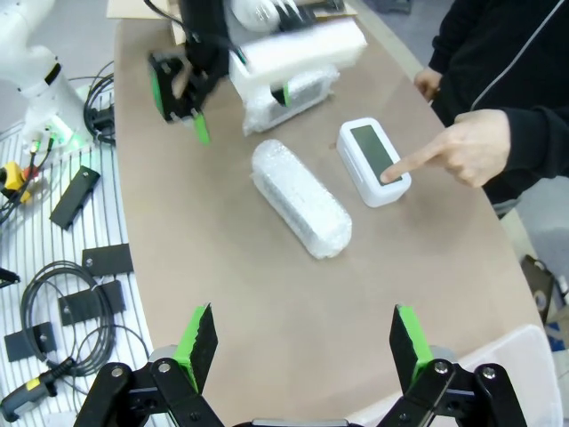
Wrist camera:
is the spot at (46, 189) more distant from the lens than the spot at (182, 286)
Yes
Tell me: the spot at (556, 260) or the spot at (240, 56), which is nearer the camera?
The spot at (240, 56)
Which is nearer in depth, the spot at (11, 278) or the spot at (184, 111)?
The spot at (184, 111)
